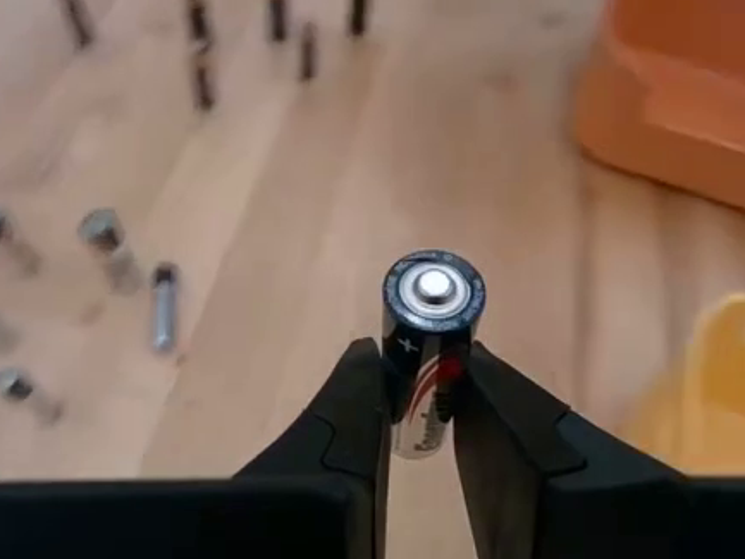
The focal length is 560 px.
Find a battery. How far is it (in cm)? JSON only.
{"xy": [434, 286], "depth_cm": 8.1}
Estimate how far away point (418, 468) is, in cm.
24.7
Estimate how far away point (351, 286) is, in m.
0.290
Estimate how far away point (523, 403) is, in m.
0.079
